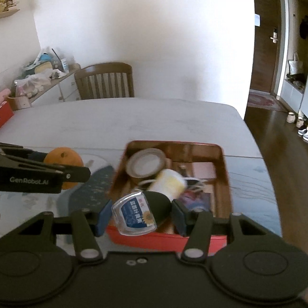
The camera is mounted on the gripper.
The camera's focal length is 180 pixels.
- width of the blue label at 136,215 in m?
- 0.015 m
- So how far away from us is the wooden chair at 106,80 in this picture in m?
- 1.180 m
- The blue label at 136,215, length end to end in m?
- 0.023 m
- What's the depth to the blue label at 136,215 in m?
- 0.135 m
